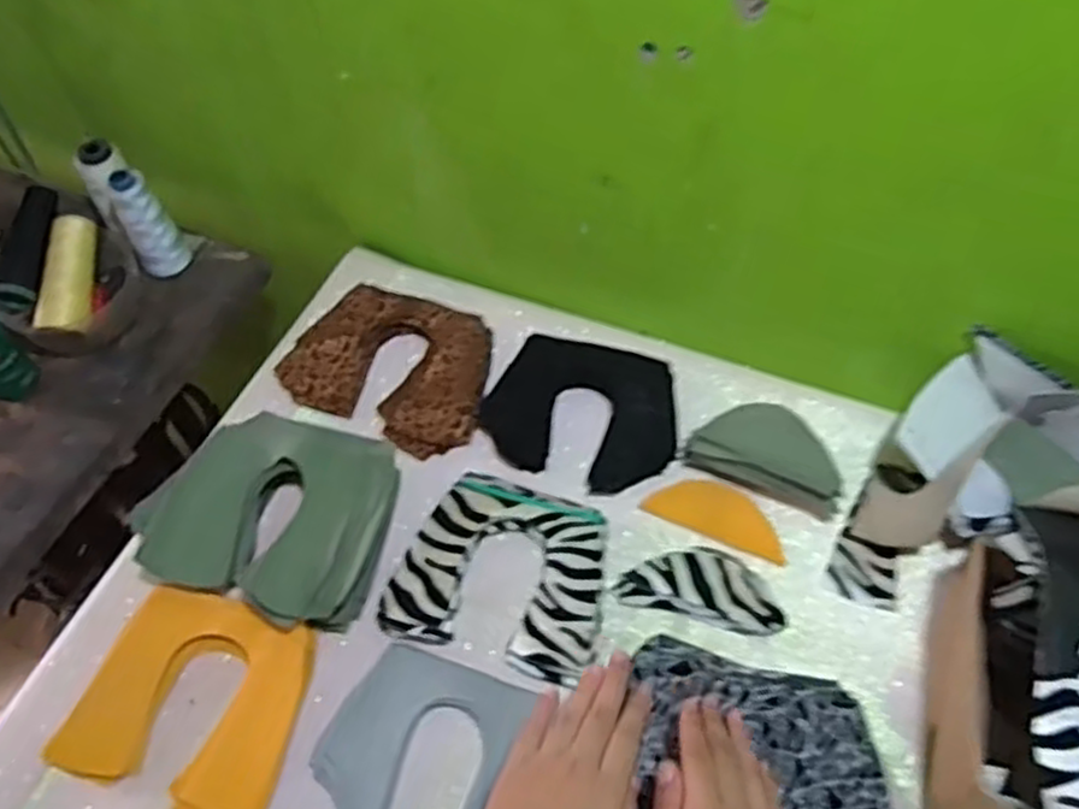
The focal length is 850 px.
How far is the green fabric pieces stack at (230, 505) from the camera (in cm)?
64.2
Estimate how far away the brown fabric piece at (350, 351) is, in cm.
75.2
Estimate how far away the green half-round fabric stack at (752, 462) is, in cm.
68.2
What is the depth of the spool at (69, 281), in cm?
78.2
